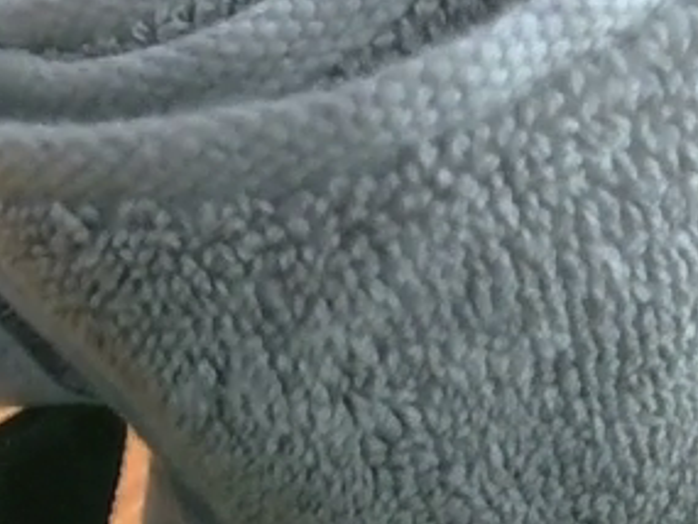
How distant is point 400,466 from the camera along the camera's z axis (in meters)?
0.081

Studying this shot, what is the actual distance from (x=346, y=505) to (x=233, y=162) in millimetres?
33

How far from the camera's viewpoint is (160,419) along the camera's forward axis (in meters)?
0.080

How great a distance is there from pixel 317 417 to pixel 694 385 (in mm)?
33

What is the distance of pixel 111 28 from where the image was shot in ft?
0.234

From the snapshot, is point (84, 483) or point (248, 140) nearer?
point (248, 140)

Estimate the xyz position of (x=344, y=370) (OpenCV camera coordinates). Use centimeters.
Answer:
(0.0, 0.9, 7.6)

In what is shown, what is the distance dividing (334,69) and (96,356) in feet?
0.095

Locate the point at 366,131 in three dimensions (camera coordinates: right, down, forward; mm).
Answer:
(1, -9, 67)

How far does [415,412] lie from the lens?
7.8 centimetres

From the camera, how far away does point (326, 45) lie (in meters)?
0.072

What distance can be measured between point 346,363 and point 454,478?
1.5 centimetres

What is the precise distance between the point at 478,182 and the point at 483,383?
18 millimetres

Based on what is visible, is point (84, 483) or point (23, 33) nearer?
point (23, 33)

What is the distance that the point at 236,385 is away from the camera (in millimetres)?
76

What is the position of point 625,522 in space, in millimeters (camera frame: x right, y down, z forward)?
(25, 24, 86)

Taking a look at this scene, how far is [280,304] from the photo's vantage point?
0.072 metres

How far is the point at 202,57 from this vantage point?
0.070m

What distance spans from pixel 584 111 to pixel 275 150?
2.2cm

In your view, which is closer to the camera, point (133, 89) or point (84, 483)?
point (133, 89)

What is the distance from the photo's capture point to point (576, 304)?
75 mm
